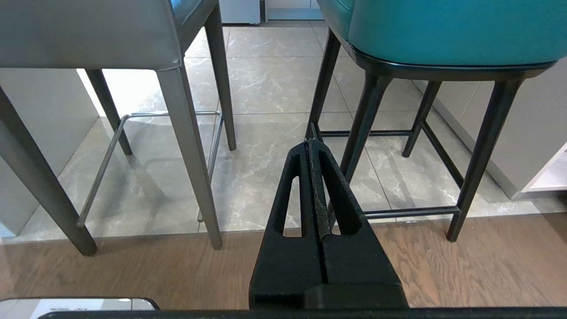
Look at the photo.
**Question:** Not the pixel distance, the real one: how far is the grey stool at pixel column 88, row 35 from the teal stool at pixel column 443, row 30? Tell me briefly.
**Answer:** Around 51.1 centimetres, point to point.

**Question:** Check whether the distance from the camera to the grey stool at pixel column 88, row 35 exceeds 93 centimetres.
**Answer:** No

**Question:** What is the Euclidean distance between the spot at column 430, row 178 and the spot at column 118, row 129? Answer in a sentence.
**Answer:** It's about 111.4 centimetres.

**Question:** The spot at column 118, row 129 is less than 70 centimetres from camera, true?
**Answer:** No

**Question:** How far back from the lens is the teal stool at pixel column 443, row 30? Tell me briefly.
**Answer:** Estimated at 40.1 centimetres.

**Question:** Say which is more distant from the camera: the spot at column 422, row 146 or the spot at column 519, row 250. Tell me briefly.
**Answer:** Looks like the spot at column 422, row 146.

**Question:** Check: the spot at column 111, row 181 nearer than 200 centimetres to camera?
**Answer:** Yes

